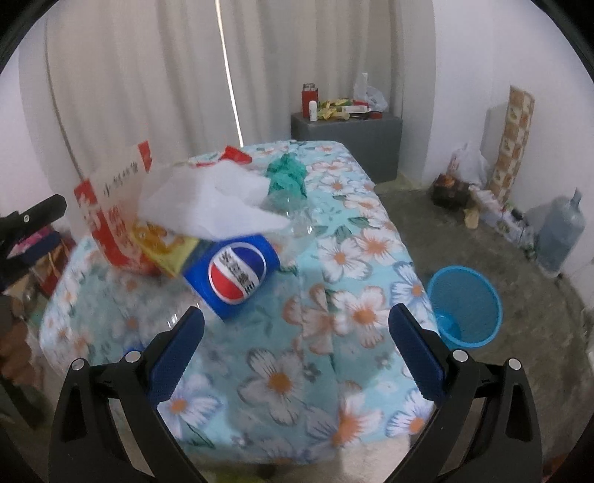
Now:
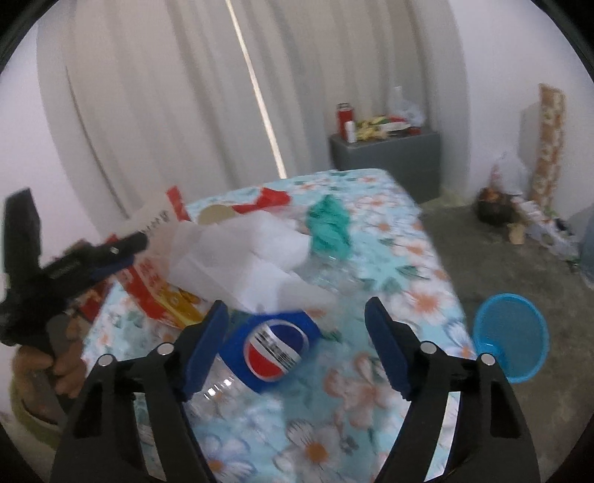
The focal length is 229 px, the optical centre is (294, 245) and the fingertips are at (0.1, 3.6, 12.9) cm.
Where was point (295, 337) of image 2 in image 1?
[255, 260]
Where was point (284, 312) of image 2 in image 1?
[245, 236]
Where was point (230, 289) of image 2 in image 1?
[196, 220]
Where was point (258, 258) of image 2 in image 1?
[222, 194]
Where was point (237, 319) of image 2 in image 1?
[203, 246]
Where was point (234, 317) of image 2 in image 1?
[198, 247]
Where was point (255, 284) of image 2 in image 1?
[220, 215]
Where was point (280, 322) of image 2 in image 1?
[242, 244]
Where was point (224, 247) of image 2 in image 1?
[192, 184]
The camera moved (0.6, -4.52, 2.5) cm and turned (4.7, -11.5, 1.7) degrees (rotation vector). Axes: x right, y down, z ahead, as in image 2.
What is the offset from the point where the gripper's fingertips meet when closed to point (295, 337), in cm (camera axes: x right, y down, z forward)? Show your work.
Same point in image 1: (255, 260)
Lens distortion: too large to triangulate
Depth ≈ 17.4 cm
Right of the camera ≈ 0.1 cm
Down from the camera ≈ 7.4 cm
From the fingertips = (right, down, depth) − fingertips = (0.1, 7.4, 17.4) − (0.1, 3.6, 12.9) = (0.0, 3.8, 4.5) cm
Between the fingers? no
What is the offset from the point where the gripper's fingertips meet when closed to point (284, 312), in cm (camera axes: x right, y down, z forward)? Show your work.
Same point in image 1: (245, 236)
Lens distortion: small
Without the rotation = (245, 236) rotated by (-4.7, 11.5, -1.7) degrees = (292, 256)
Disparity in y = 256 − 312 = -56 px
Pixels from centre = 256 − 245 = 11 px
Depth = (focal length × move down − pixels from centre × move ahead) / disparity = (229 × (-4.52) − 11 × 2.5) / (-56) = (-1035.08 − 27.5) / (-56) = -1062.58 / (-56) = 19.0 cm
Right of the camera ≈ -0.8 cm
Down from the camera ≈ 5.8 cm
From the fingertips = (right, down, depth) − fingertips = (-0.8, 5.8, 19.0) − (0.1, 3.6, 12.9) = (-0.9, 2.2, 6.1) cm
Between the fingers? no
